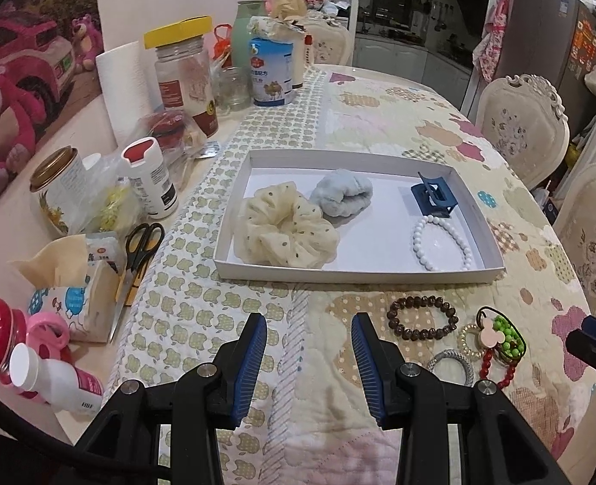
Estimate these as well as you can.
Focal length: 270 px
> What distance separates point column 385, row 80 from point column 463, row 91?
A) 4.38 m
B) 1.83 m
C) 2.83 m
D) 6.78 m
B)
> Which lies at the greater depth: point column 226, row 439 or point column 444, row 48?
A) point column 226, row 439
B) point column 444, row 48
B)
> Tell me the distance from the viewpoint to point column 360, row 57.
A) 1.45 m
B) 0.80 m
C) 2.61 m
C)
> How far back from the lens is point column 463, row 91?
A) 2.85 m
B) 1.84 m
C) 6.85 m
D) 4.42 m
B)
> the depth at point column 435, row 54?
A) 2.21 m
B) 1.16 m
A)
